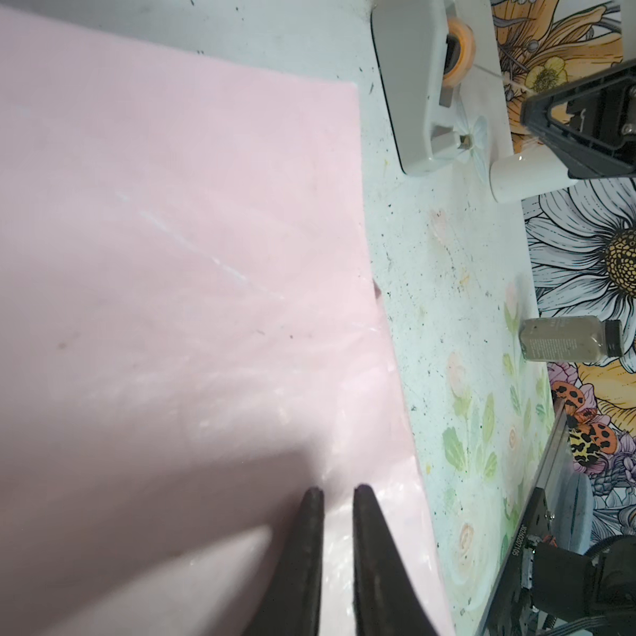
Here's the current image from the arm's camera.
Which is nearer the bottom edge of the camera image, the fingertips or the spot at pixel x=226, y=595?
The spot at pixel x=226, y=595 is nearer the bottom of the camera image than the fingertips.
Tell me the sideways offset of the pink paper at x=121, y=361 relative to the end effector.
Should be 3.7 cm to the left.
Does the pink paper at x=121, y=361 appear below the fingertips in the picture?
No.
